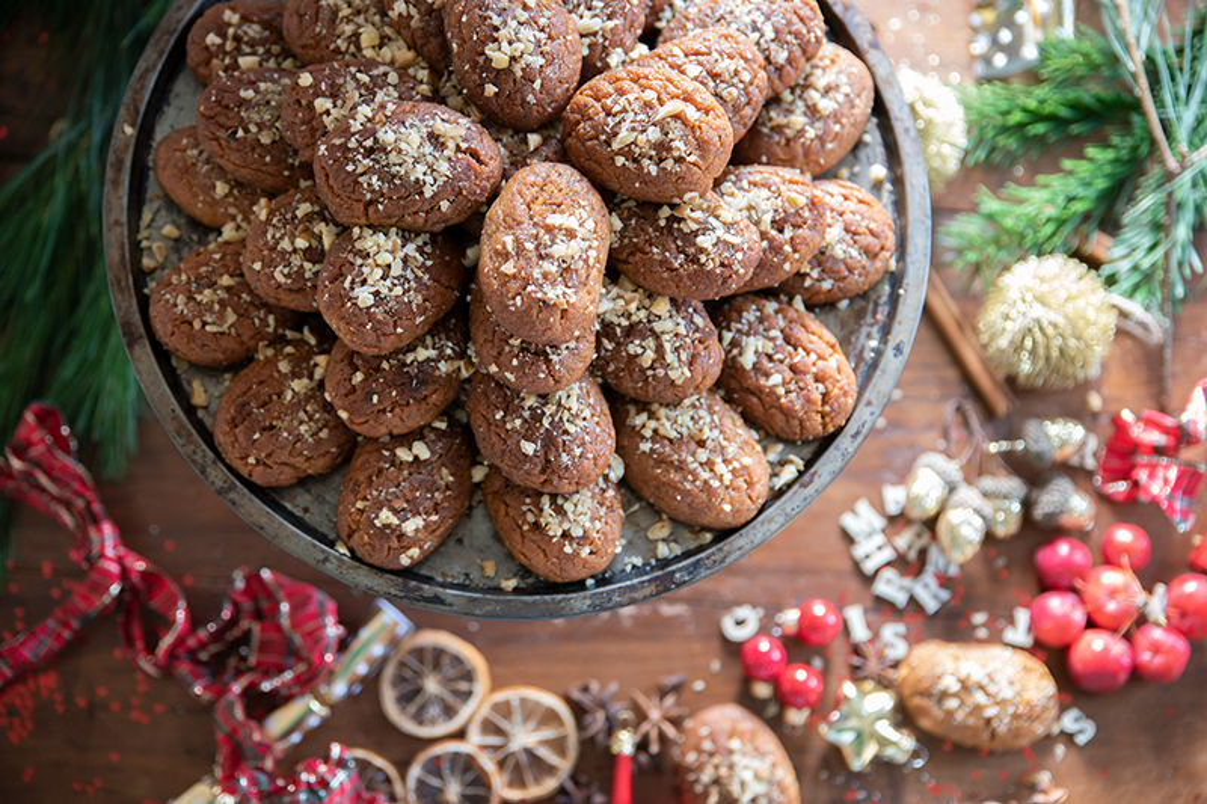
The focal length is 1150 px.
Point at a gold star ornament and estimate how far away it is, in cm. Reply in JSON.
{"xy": [868, 726], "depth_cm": 52.2}
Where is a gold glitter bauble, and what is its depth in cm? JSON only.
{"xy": [1047, 323], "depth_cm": 50.4}
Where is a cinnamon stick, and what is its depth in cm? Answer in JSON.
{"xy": [966, 349], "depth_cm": 54.4}
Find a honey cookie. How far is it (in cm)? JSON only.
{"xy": [406, 166], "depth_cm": 36.3}
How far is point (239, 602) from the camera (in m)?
0.531
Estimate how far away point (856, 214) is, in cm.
42.7
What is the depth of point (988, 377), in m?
0.543
